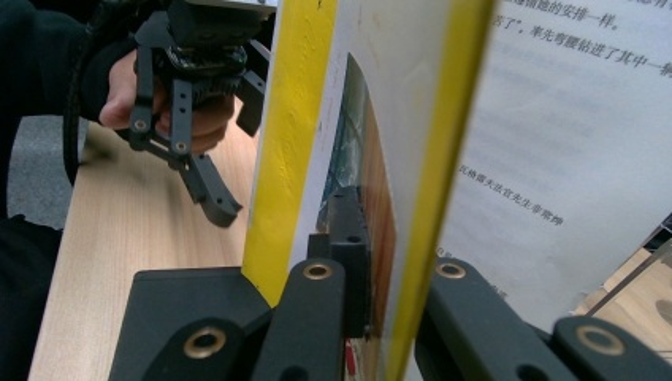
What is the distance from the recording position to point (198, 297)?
0.657 ft

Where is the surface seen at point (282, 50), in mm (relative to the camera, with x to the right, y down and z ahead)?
(-20, -55, 134)

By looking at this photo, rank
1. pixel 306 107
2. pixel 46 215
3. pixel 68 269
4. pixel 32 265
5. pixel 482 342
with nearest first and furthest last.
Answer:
pixel 482 342
pixel 306 107
pixel 68 269
pixel 32 265
pixel 46 215

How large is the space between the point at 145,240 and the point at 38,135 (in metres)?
1.536

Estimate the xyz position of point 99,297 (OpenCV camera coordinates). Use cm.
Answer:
(-15.6, 7.1, 22.6)

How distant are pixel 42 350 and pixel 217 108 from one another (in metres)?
0.177

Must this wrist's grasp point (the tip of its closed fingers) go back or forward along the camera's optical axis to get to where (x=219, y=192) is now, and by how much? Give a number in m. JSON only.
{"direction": "forward", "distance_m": 0.078}

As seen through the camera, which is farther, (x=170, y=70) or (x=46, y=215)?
(x=46, y=215)

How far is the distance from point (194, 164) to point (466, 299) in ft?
0.553

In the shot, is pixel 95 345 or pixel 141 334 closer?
pixel 141 334

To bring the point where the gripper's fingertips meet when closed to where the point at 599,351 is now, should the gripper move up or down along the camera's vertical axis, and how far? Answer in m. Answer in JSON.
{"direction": "down", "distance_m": 0.018}

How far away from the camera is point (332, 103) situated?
0.378 feet

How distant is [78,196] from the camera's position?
29.4 cm

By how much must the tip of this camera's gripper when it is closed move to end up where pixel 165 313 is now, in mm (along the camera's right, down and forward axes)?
(-102, 61, 76)

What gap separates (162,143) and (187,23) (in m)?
0.069

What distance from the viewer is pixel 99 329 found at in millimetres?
209

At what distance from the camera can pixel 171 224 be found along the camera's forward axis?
0.290 meters

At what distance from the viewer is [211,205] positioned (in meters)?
0.187

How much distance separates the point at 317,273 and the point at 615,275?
0.437 meters

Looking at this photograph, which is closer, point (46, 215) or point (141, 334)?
point (141, 334)

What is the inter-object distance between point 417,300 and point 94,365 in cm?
21.6

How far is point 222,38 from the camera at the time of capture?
0.209 meters

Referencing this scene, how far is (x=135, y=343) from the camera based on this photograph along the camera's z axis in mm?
172

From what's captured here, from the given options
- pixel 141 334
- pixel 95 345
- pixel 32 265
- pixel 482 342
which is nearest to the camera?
pixel 482 342

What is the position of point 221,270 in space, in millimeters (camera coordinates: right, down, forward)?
(-73, 51, 219)

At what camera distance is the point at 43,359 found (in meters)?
0.191

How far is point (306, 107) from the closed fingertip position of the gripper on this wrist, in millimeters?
46
